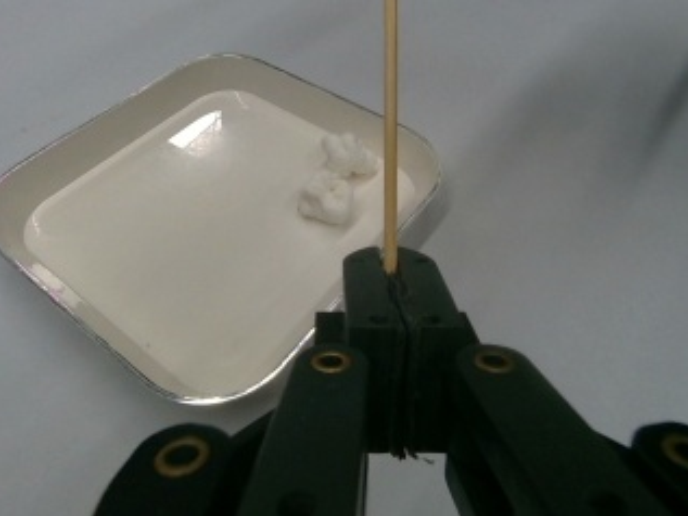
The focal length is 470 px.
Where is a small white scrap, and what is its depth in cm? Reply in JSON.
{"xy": [350, 157], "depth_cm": 20.8}
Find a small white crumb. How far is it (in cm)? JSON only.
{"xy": [324, 200], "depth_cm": 19.6}
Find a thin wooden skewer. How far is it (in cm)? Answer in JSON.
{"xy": [389, 261], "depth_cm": 9.9}
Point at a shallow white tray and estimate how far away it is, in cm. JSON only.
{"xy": [142, 217], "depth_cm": 20.6}
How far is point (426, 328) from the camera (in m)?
0.08
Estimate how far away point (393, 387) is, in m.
0.08
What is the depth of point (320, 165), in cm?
22.4
